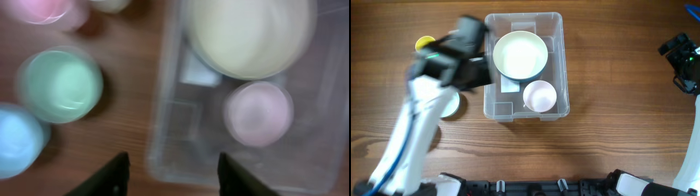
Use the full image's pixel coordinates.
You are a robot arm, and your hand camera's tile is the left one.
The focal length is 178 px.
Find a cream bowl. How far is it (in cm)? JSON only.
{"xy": [251, 35], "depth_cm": 32.7}
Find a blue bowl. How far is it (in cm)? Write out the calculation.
Position in the image: (16, 138)
Endpoints: (25, 108), (25, 170)
Span in pixels = 170 - 108 = 62 px
Real span ~ 11.6 cm
Depth = focal length * real span / span in pixels = 178 * 11.6 / 62 = 33.3 cm
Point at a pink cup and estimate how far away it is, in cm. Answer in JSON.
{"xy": [41, 8], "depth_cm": 26.5}
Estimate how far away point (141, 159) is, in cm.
36.2
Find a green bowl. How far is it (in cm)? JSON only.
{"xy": [60, 84], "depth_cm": 33.2}
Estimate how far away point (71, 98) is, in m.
0.336
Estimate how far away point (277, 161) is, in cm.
38.4
